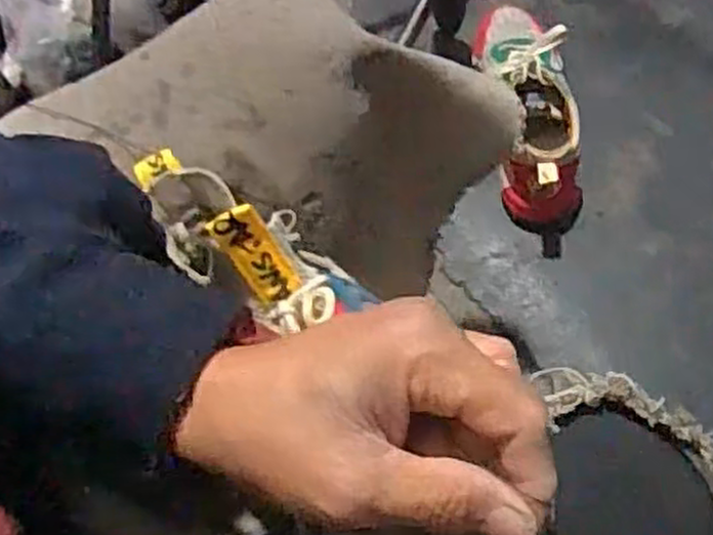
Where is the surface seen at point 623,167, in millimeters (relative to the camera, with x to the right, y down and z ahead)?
(288, -108, 827)

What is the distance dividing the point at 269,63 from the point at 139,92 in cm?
7.0

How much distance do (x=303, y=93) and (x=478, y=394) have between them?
0.866ft

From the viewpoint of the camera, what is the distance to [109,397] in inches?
15.23

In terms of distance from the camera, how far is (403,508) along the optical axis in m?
0.246

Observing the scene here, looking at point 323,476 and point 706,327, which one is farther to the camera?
point 706,327

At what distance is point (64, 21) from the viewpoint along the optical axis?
34.07 inches

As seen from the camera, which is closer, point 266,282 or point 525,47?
point 266,282

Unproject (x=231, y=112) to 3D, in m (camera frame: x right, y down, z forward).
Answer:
(-0.064, -0.081, 0.450)

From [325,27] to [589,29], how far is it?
53.5cm

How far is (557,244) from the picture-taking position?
0.805 m

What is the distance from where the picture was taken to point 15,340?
1.237 ft

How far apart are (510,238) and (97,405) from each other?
517mm

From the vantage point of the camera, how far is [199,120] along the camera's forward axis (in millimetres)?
447

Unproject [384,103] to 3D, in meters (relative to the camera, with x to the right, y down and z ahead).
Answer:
(0.020, -0.099, 0.495)

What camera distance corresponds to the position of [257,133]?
45.7 cm

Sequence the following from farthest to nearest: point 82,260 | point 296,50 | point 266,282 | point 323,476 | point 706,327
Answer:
point 706,327 → point 296,50 → point 82,260 → point 266,282 → point 323,476

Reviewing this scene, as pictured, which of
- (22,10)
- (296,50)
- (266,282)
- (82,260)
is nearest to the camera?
(266,282)

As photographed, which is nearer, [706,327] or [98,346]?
[98,346]

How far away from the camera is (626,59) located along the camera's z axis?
0.884 meters

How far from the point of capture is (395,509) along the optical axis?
0.806ft

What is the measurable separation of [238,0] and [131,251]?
0.168 metres

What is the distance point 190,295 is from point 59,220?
0.063 meters
